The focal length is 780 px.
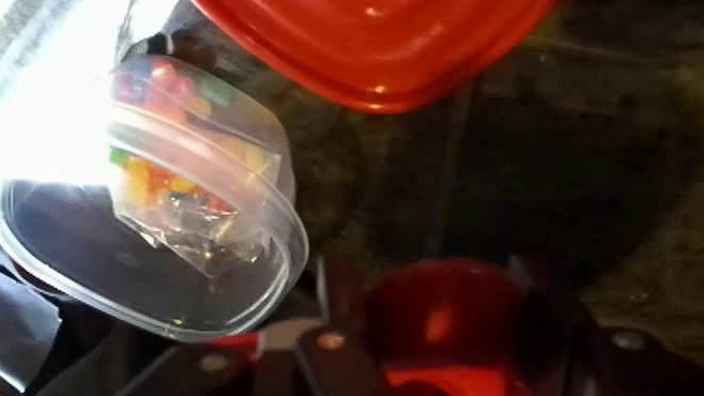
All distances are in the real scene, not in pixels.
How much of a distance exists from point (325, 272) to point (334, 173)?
30.5cm

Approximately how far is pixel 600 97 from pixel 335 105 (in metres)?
0.131

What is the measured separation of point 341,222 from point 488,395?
0.336m

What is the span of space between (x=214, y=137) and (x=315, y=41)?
0.067 metres

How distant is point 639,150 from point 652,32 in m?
0.069

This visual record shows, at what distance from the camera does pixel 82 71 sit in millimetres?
443

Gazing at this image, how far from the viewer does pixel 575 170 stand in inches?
16.30

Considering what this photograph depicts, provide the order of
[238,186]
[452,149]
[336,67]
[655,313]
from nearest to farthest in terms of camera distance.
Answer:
[238,186] → [336,67] → [452,149] → [655,313]

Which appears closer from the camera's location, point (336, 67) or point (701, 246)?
point (336, 67)

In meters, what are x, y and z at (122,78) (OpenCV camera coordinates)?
(-0.115, -0.059, 0.386)

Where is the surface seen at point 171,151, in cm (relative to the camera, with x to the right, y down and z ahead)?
(-8.2, -2.1, 35.1)

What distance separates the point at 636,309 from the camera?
485mm

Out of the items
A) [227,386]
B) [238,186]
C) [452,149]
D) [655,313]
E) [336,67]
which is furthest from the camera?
[655,313]

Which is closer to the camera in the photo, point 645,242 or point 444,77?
point 444,77

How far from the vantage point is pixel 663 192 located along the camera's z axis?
40.9 cm

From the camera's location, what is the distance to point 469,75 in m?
0.369

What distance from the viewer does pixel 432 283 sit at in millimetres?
162

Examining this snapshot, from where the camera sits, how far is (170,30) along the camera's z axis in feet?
1.336

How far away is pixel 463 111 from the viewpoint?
402 millimetres

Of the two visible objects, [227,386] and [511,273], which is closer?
[227,386]

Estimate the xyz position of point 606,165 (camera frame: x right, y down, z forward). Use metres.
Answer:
(0.126, -0.016, 0.406)

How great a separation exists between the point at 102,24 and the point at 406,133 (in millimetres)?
172

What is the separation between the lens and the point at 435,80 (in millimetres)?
376
